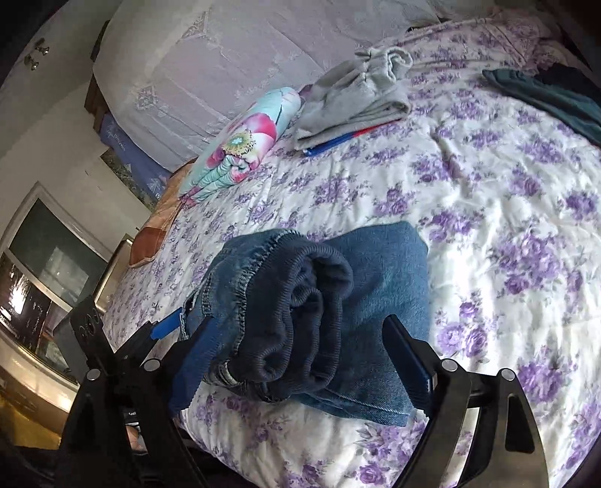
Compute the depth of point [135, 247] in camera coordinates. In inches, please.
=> 33.0 in from the camera.
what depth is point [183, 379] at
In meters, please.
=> Looks like 0.068 m.
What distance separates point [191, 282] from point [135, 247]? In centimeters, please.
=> 68.9 cm or so.
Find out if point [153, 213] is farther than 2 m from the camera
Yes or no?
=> No
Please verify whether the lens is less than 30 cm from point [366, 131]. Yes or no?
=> No
